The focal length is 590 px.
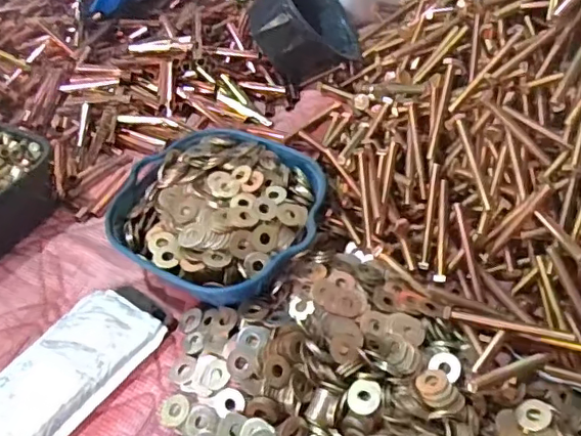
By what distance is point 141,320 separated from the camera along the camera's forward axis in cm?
54.8

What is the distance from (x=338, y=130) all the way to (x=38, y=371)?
0.375 metres

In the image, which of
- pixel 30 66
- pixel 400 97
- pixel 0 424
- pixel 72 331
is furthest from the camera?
pixel 30 66

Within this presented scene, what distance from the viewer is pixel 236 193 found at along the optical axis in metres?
0.568

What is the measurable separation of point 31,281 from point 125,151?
0.200 m

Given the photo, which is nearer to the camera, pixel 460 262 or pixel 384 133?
pixel 460 262

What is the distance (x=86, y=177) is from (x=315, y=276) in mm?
321

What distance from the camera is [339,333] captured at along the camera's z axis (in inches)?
19.86

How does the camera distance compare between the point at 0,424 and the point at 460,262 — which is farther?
the point at 460,262

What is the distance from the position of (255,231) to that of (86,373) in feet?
0.600

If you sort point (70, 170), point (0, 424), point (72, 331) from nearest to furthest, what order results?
point (0, 424) < point (72, 331) < point (70, 170)

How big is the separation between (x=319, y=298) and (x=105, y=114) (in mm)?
393

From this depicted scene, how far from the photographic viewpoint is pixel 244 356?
505 millimetres

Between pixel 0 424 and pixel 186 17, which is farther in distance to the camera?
pixel 186 17

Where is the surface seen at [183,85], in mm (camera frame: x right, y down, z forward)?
(-142, -177, 772)

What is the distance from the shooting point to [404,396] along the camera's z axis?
0.469 meters

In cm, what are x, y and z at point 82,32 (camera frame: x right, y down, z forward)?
(-29.5, -26.4, 81.9)

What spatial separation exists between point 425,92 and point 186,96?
0.318m

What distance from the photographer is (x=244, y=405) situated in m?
0.496

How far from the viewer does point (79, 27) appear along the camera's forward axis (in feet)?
2.684

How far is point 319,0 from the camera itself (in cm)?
81.0

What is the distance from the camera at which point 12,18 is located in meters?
0.892

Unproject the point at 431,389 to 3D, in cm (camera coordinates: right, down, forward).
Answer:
(10.9, 13.1, 46.5)
